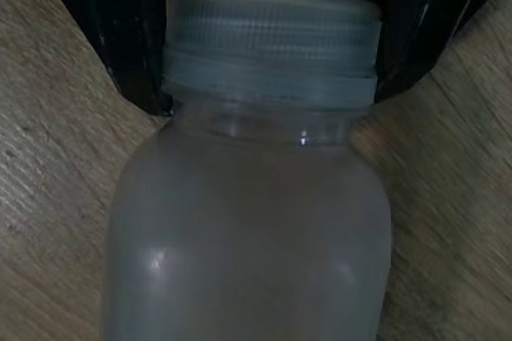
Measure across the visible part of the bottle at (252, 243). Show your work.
Physical size ~ 5.1 cm
Edges: (108, 231), (390, 255)
Size in the image = sqrt((390 - 108)**2 + (255 - 231)**2) = 283 px
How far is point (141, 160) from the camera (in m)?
0.096
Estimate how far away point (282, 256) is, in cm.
9.1
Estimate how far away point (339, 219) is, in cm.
9.4
